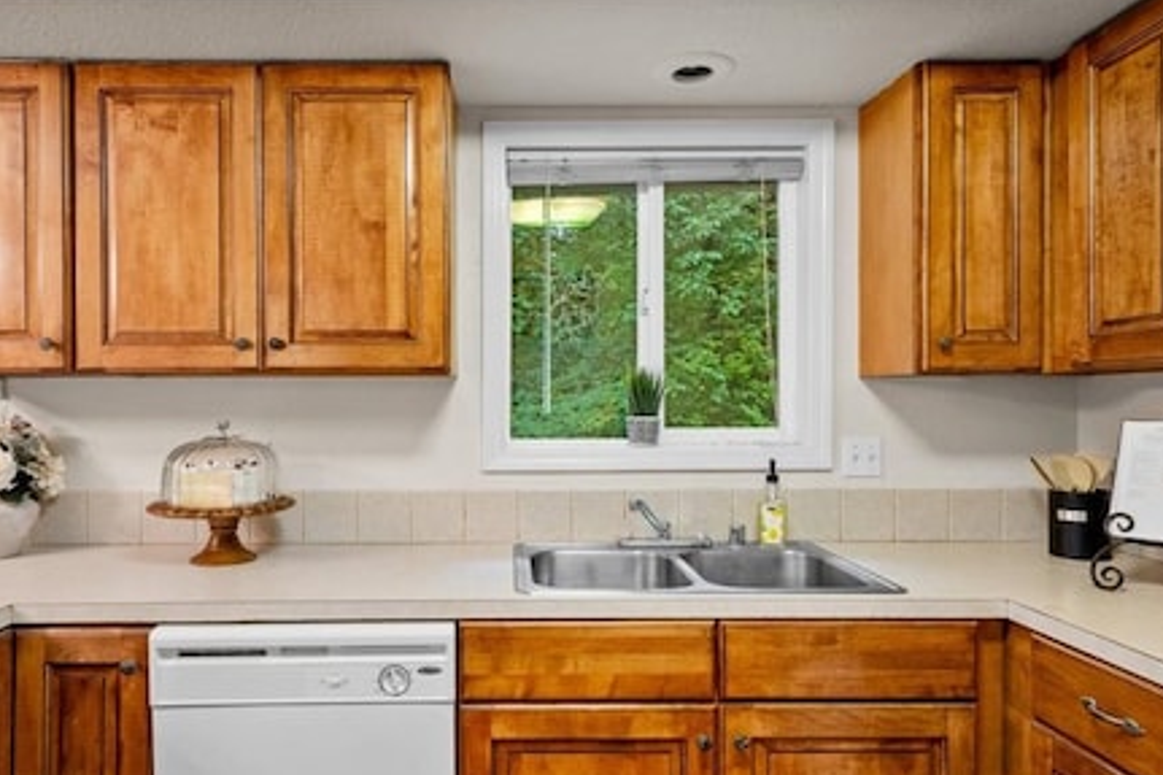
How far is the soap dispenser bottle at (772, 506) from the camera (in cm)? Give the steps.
Endpoints: (772, 457), (772, 544)
Real size ~ 23.4 cm
Size in the image = 544 - 457 = 87 px
Focal length ~ 830 px
Depth = focal length * real size / size in the image = 830 * 23.4 / 87 = 223.2 cm
